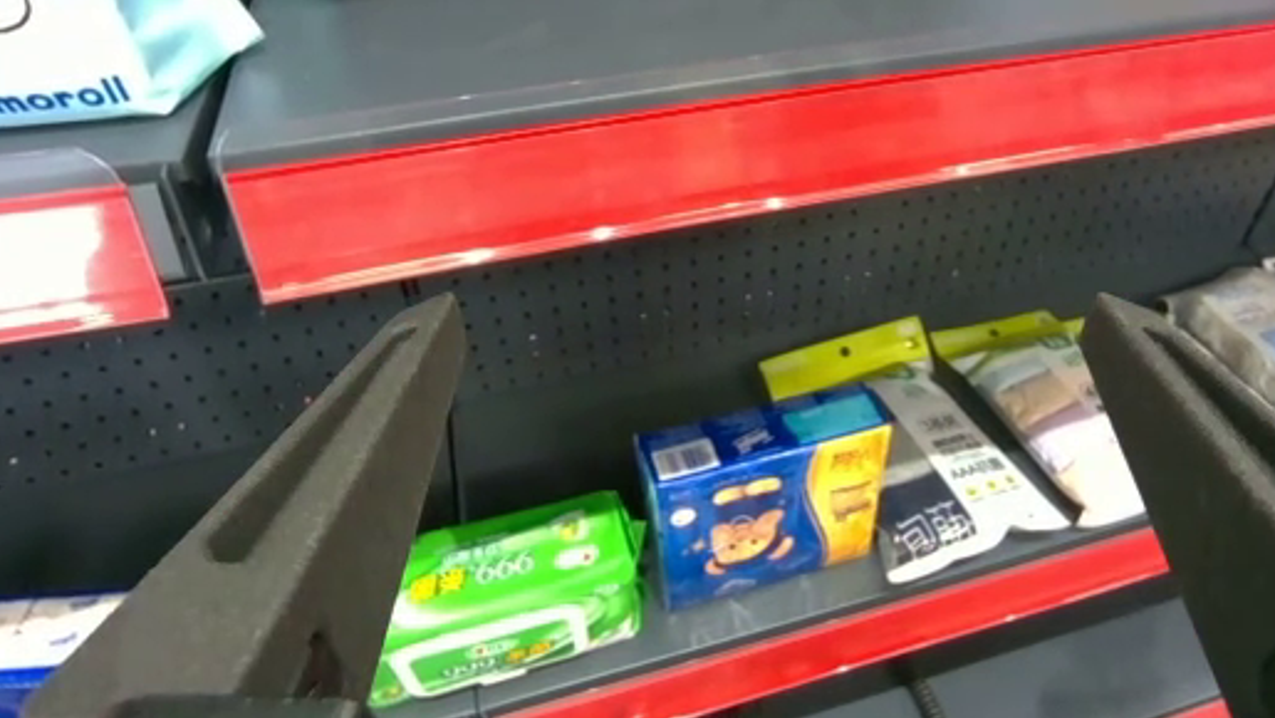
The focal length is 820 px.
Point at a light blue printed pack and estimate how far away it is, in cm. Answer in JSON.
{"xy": [87, 18], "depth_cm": 23.7}
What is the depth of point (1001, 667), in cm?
95.0
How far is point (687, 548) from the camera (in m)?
0.531
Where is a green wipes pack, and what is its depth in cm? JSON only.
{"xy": [516, 590], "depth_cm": 48.8}
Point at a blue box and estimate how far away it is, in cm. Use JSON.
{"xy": [758, 476], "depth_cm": 50.8}
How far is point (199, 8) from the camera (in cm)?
28.1
